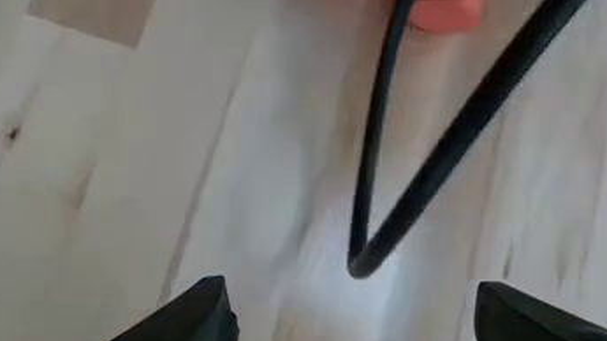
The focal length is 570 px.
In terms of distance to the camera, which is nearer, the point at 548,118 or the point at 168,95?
the point at 168,95

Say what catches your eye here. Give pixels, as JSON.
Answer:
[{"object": "black cable", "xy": [491, 95]}]

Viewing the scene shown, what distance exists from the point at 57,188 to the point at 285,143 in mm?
94

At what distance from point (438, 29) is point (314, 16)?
0.185 feet

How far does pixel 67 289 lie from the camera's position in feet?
0.71

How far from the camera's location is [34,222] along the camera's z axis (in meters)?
0.22

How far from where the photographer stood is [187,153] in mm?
236

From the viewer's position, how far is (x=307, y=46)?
25.5 centimetres

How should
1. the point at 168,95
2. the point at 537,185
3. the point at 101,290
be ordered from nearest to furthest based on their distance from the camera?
1. the point at 101,290
2. the point at 168,95
3. the point at 537,185

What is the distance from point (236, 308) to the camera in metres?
0.23

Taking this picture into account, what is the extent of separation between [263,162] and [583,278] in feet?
0.51

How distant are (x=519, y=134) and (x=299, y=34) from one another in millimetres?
111

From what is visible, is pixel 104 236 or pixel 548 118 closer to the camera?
pixel 104 236

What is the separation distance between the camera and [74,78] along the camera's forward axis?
0.769 feet

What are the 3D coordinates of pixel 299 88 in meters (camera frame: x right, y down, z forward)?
(-0.001, -0.035, 0.251)

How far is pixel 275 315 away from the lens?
22.9cm

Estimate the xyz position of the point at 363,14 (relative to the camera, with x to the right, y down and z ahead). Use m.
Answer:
(0.027, -0.070, 0.263)

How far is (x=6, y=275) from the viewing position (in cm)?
21.5
